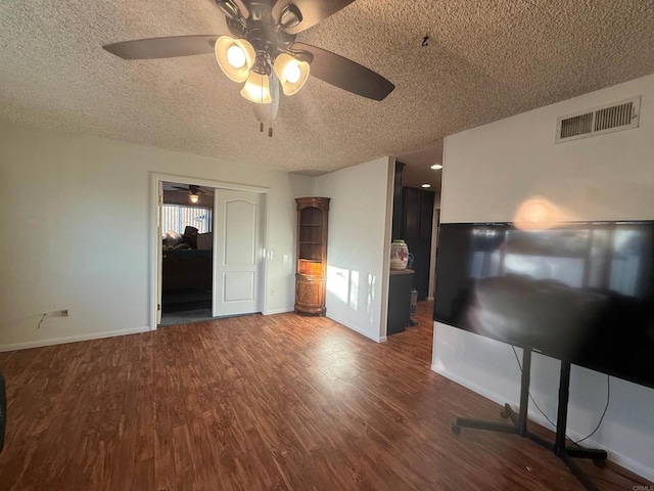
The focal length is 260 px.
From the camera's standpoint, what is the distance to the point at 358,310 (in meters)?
3.74

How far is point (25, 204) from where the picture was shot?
2814 mm

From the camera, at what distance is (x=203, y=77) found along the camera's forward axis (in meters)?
1.77

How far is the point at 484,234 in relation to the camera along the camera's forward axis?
182cm

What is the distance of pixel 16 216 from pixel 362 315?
163 inches

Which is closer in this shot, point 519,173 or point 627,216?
point 627,216

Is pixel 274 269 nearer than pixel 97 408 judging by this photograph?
No

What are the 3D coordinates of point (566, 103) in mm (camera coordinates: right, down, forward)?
(1717, -1014, 1855)

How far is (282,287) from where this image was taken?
14.9 feet

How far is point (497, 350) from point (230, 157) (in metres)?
3.82

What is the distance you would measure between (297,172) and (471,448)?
4.01 m

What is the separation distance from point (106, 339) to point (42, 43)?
3.04 m

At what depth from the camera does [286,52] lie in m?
1.16

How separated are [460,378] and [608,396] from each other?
1017 millimetres

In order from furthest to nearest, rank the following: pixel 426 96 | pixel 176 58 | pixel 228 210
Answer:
pixel 228 210 → pixel 426 96 → pixel 176 58

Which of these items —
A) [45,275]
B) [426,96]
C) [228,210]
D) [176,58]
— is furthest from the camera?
[228,210]

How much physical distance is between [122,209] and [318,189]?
2.85m

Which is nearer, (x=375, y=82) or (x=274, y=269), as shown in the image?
(x=375, y=82)

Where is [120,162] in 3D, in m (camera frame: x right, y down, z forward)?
(-2.56, -1.03, 3.21)

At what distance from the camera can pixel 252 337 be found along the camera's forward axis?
3.40m

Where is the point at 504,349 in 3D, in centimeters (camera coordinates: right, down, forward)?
(148, 87, 216)

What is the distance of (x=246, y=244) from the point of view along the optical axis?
14.1ft

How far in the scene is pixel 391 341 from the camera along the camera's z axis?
3459 millimetres
